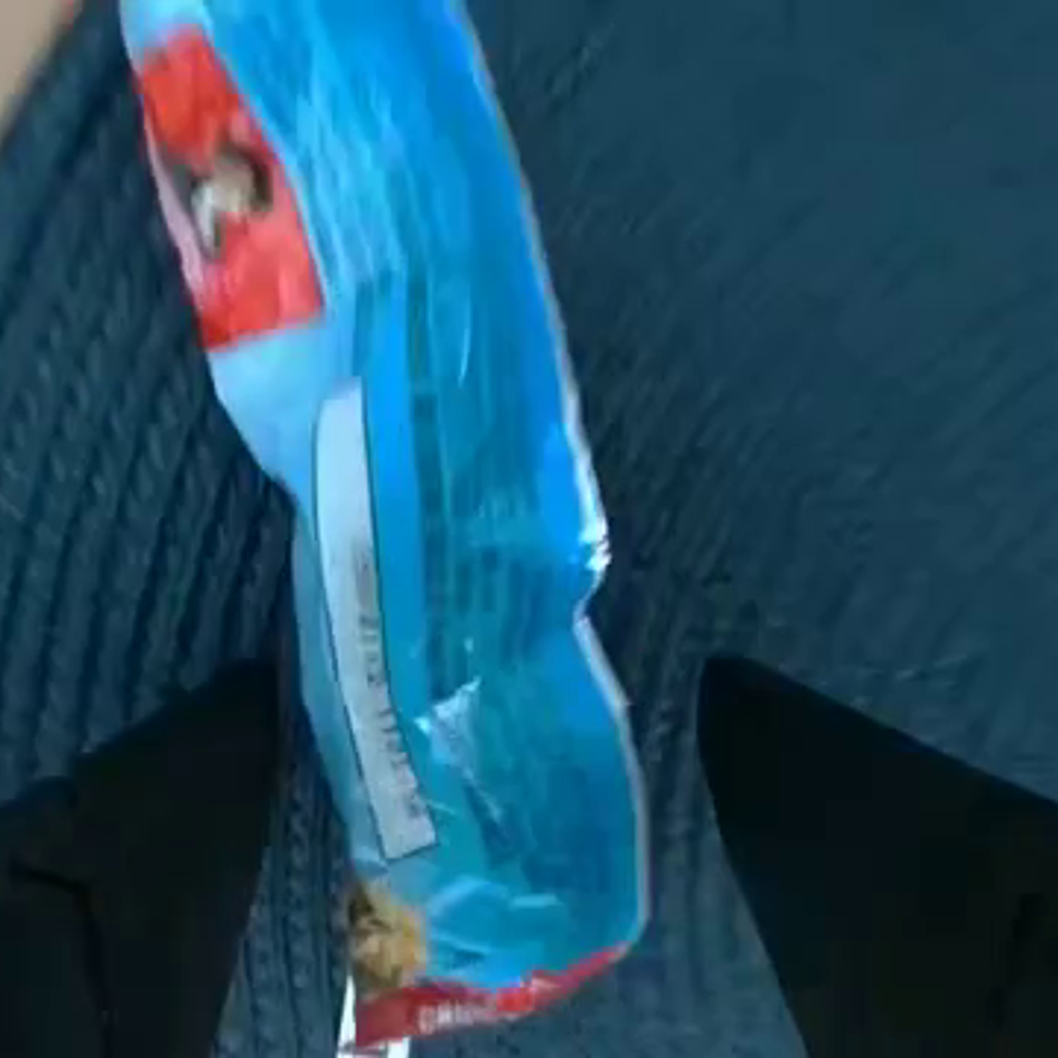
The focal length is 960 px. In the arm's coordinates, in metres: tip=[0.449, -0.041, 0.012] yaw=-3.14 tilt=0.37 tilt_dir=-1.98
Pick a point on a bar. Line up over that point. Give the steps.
Bar: at (433, 559)
Spot straight below the gripper: (497, 704)
Error right in the picture ≈ -0.011 m
Error up in the picture ≈ 0.017 m
Picture right, in the arm's axes = (cos(yaw), sin(yaw)) = (cos(-3.14), sin(-3.14)) = (-1.000, -0.002)
Picture up, in the arm's axes = (-sin(yaw), cos(yaw)) = (0.002, -1.000)
Move = error right · picture right + error up · picture up = -0.011 · (-1.000, -0.002) + 0.017 · (0.002, -1.000) = (0.011, -0.017) m
New position = tip + move = (0.449, -0.041) + (0.011, -0.017) = (0.460, -0.058) m
Distance to move = √(0.011² + (-0.017)²) = 0.02025 m
Lined up before the move (within 0.02 m)? 0.02025 ≥ 0.02, so no
